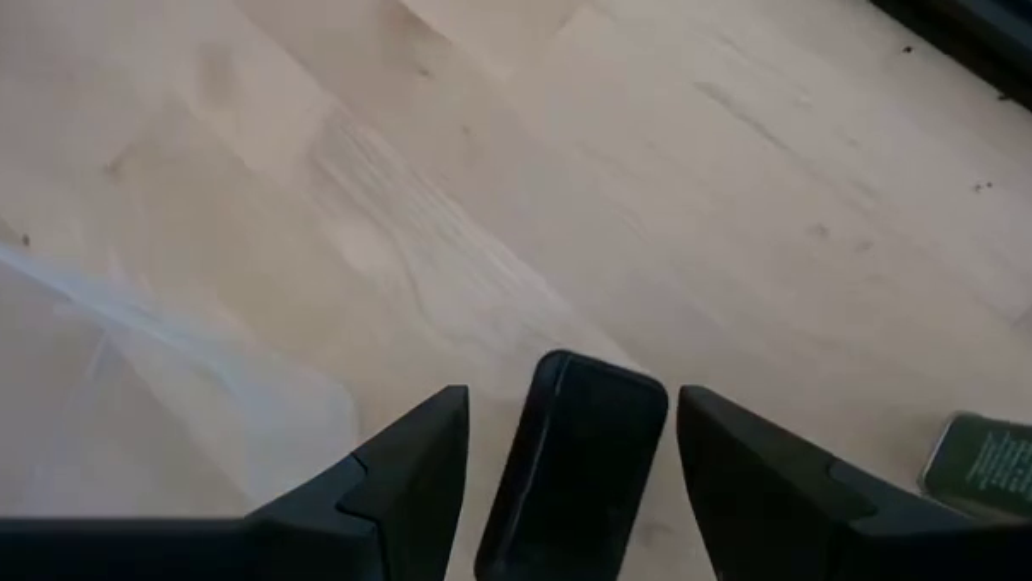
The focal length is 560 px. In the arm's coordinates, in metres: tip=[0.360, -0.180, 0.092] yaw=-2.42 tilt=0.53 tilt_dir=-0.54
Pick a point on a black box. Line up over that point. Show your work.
Black box: pixel (568, 479)
Going straight down, the gripper lands at: (596, 394)
Error right in the picture ≈ -0.003 m
Error up in the picture ≈ -0.017 m
Picture right, in the arm's axes = (cos(yaw), sin(yaw)) = (cos(-2.42), sin(-2.42)) = (-0.751, -0.661)
Picture up, in the arm's axes = (-sin(yaw), cos(yaw)) = (0.661, -0.751)
Move = error right × picture right + error up × picture up = -0.003 × (-0.751, -0.661) + (-0.017) × (0.661, -0.751) = (-0.009, 0.015) m
Goal = tip + move = (0.360, -0.180) + (-0.009, 0.015) = (0.351, -0.165) m
Distance to move = √((-0.009)² + 0.015²) = 0.017 m
Lined up already (within 0.02 m)? 0.017 < 0.02, so yes
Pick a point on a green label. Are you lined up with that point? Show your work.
Green label: pixel (996, 462)
Going straight down, the gripper lands at: (596, 394)
Error right in the picture ≈ 0.113 m
Error up in the picture ≈ -0.018 m
Picture right, in the arm's axes = (cos(yaw), sin(yaw)) = (cos(-2.42), sin(-2.42)) = (-0.751, -0.661)
Picture up, in the arm's axes = (-sin(yaw), cos(yaw)) = (0.661, -0.751)
Move = error right × picture right + error up × picture up = 0.113 × (-0.751, -0.661) + (-0.018) × (0.661, -0.751) = (-0.097, -0.061) m
Goal = tip + move = (0.360, -0.180) + (-0.097, -0.061) = (0.263, -0.241) m
Distance to move = √((-0.097)² + (-0.061)²) = 0.115 m
Lined up (within 0.02 m)? 0.115 ≥ 0.02, so no
